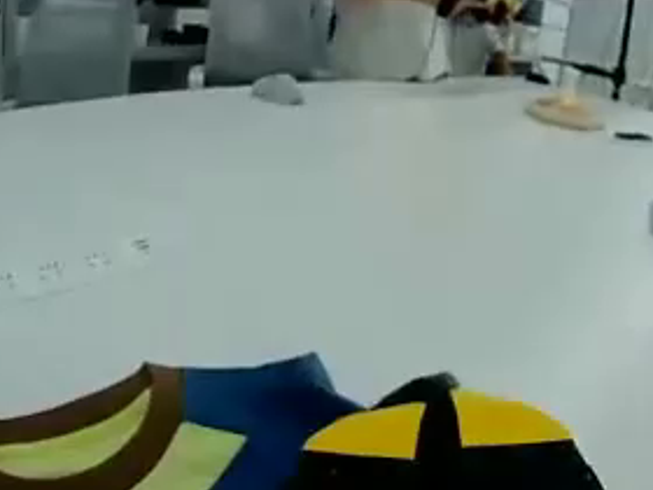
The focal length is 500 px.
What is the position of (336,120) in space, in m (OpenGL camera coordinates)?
(0.015, 0.213, -0.836)

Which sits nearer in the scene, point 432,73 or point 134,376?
point 134,376

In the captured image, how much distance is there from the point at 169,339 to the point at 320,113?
25.27 inches

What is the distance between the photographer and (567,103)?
1072mm

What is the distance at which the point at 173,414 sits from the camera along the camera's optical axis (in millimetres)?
239

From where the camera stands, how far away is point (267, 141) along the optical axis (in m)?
0.689

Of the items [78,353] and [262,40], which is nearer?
[78,353]

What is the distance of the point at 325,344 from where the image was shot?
312mm

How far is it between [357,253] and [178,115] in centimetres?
49.9

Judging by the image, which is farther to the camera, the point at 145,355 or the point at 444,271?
the point at 444,271

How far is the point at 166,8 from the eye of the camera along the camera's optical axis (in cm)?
231.8

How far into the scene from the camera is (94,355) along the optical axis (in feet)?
0.909

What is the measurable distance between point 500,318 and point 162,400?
0.236 metres

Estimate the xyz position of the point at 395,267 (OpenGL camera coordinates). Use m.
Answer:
(0.056, -0.018, -0.403)

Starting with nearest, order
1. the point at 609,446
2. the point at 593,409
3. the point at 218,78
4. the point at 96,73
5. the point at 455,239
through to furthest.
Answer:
the point at 609,446 < the point at 593,409 < the point at 455,239 < the point at 96,73 < the point at 218,78

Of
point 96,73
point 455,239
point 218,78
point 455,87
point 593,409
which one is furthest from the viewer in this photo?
point 218,78

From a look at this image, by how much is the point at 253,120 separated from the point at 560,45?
4460mm

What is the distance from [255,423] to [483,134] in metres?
0.738

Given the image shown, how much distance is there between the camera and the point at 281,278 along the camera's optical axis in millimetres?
377

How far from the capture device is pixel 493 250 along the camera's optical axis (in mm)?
437

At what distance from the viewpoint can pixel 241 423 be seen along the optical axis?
240 millimetres

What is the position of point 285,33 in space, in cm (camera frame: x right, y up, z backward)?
(-21.6, 96.5, -215.7)

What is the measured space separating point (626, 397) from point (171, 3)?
107.89 inches
